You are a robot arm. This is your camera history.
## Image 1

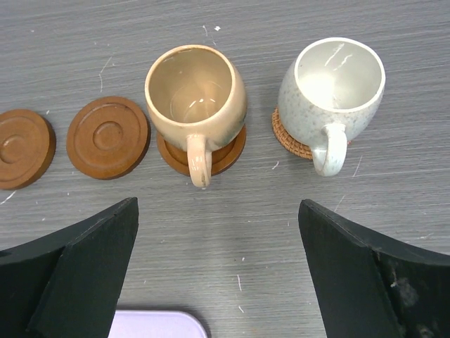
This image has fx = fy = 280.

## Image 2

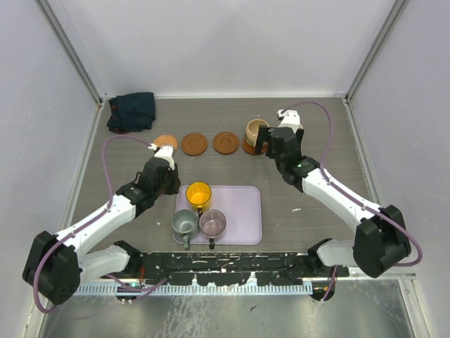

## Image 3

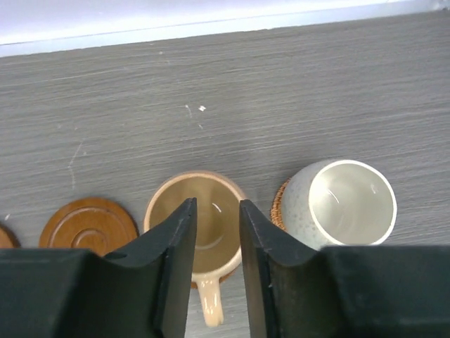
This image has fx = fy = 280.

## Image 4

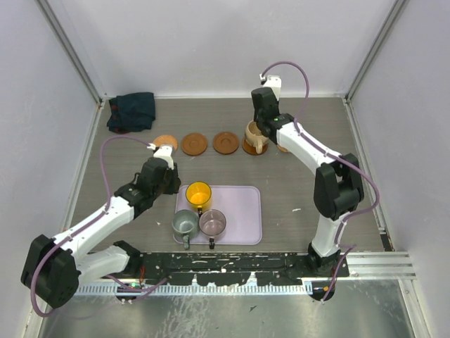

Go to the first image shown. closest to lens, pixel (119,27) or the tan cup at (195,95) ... The tan cup at (195,95)
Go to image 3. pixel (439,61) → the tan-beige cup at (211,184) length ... 14.6 in
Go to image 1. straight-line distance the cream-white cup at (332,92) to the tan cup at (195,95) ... 6.0 in
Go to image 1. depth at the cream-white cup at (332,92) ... 11.9 in
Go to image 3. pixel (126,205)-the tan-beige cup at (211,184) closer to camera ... The tan-beige cup at (211,184)
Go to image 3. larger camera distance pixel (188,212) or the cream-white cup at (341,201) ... The cream-white cup at (341,201)
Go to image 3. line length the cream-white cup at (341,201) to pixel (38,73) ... 16.1 in
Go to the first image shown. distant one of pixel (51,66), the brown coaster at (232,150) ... Pixel (51,66)
